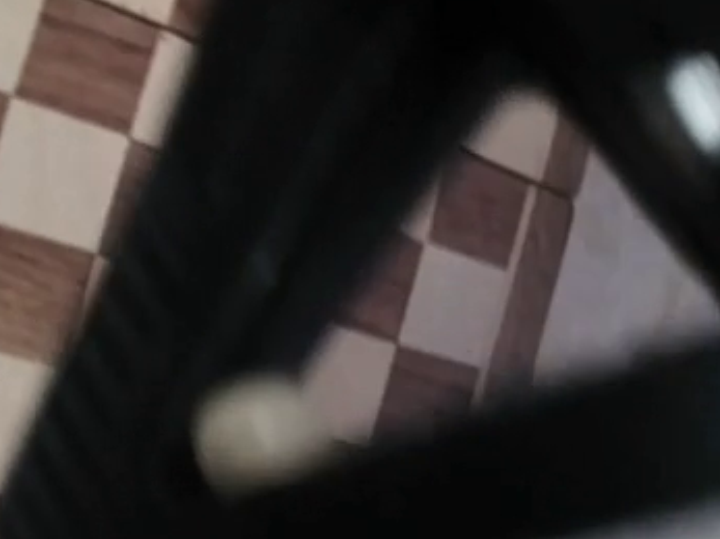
the spot at <175, 432> distance to camera = 83 millimeters
farther of the spot at <235, 452> and the spot at <482, 338> = the spot at <482, 338>
the spot at <635, 479> distance from lens = 58 millimeters
depth at the spot at <241, 27> = 73 millimeters
proximity winner the spot at <225, 513> vs the spot at <274, 367> = the spot at <225, 513>
3D dist the spot at <482, 338> to the spot at <225, 513> = 245 millimeters
